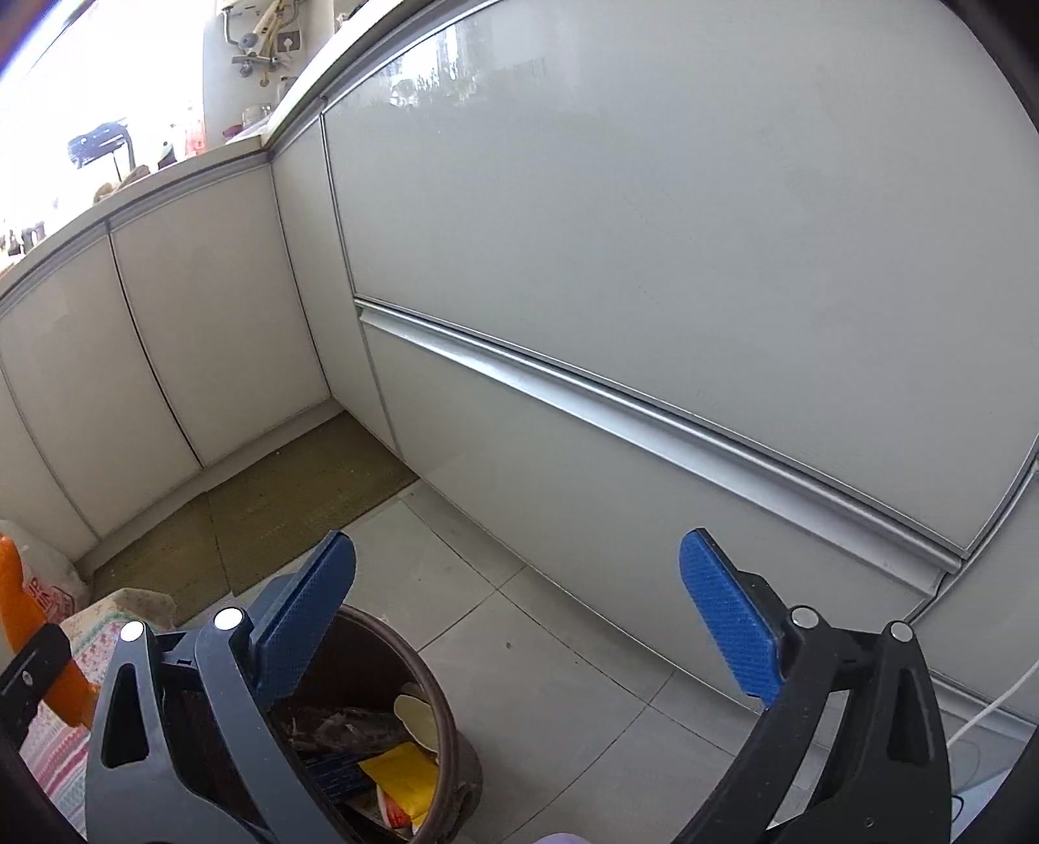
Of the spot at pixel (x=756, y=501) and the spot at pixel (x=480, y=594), the spot at pixel (x=480, y=594) is lower.
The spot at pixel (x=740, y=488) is 39 cm above the floor.
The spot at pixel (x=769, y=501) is 39 cm above the floor.
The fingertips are 47 cm off the floor.
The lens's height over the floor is 57 cm.
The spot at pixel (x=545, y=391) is 39 cm above the floor.
